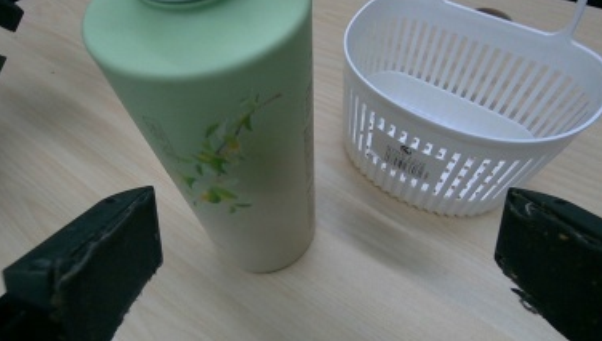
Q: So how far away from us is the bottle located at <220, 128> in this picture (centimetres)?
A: 11.8 centimetres
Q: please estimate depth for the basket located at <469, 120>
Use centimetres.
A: 30.4 centimetres
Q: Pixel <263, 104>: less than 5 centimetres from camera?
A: no
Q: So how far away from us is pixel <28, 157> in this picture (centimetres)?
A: 32.0 centimetres
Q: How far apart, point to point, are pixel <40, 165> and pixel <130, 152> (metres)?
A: 0.083 metres
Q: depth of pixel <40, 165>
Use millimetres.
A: 314 millimetres
